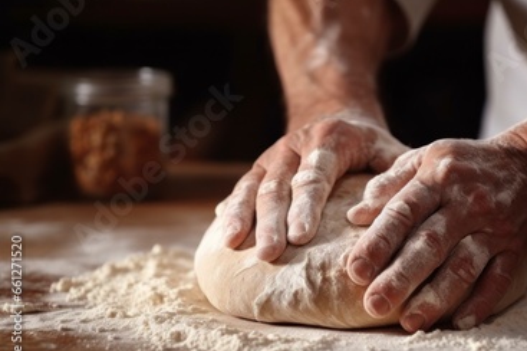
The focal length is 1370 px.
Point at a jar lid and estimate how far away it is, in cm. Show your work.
Position in the image: (118, 84)
Endpoints: (62, 87), (171, 81)
Apparent size = sqrt((171 - 62)^2 + (87 - 81)^2) = 109 px
Actual size: about 12.5 cm
Distance from the camera = focal length * actual size / apparent size = 1370 * 12.5 / 109 = 157.1 cm
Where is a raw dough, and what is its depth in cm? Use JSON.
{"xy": [302, 272], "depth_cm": 100.7}
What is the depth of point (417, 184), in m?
1.013
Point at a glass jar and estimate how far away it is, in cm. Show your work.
Position in the image: (117, 130)
Endpoints: (114, 196), (119, 71)
Apparent size = sqrt((119 - 114)^2 + (196 - 71)^2) = 125 px
Actual size: about 14.1 cm
Distance from the camera = focal length * actual size / apparent size = 1370 * 14.1 / 125 = 154.5 cm
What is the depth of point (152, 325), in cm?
100.9
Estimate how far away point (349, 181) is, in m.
1.098
